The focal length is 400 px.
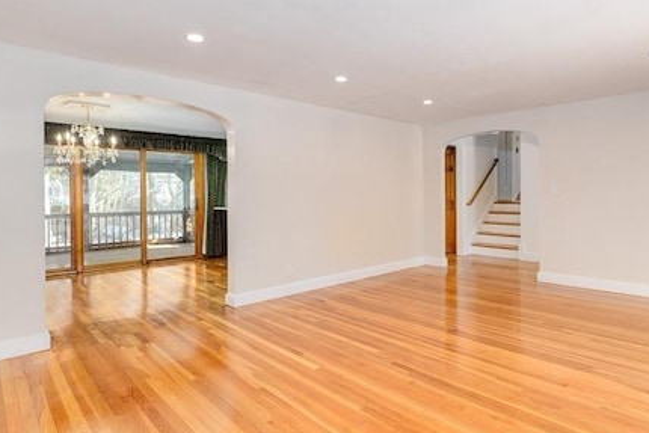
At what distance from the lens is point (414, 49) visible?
3.14 m

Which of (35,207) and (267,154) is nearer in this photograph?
(35,207)

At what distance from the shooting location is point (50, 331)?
13.6ft

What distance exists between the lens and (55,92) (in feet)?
11.8

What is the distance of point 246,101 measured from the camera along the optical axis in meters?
4.73

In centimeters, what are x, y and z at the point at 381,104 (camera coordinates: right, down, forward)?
(79, -152, 528)

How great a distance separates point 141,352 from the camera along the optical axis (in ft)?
11.5

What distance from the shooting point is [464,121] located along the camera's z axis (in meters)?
6.25

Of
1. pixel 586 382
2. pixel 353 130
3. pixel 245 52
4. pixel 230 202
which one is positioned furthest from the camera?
pixel 353 130

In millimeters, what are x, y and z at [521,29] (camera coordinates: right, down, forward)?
(1433, -1356, 2688)

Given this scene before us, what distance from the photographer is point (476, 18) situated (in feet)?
8.35

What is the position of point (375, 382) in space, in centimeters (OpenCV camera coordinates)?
(36, 113, 276)

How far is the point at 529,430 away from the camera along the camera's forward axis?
2.11 metres

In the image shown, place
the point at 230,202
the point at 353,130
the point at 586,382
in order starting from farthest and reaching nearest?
1. the point at 353,130
2. the point at 230,202
3. the point at 586,382

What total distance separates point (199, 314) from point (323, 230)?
75.2 inches

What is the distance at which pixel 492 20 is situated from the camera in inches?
101

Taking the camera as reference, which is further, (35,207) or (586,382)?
(35,207)

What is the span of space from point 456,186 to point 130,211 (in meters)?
6.43

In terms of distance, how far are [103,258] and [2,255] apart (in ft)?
14.9

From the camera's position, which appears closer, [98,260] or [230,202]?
[230,202]

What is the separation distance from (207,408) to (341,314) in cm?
199

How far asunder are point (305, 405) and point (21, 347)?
2.53m

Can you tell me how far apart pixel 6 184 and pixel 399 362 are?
11.2 ft
